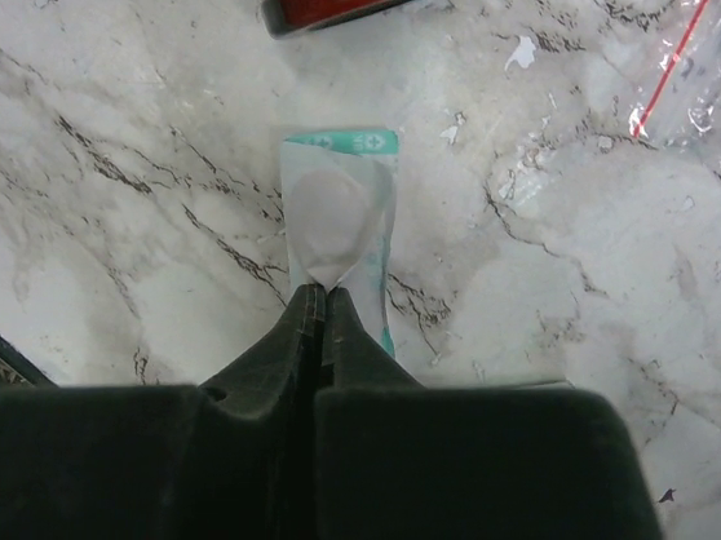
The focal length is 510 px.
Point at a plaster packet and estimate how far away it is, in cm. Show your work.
Location: (337, 172)
Endpoints: (287, 240), (389, 242)
Size in the image = √((389 - 287)² + (242 - 240)²) = 102 px
Physical size ≈ 2.9 cm
Depth = focal length × physical size / size in the image = 510 × 2.9 / 102 = 14.5 cm
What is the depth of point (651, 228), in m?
0.151
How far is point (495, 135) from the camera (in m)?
0.141
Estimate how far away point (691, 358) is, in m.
0.167
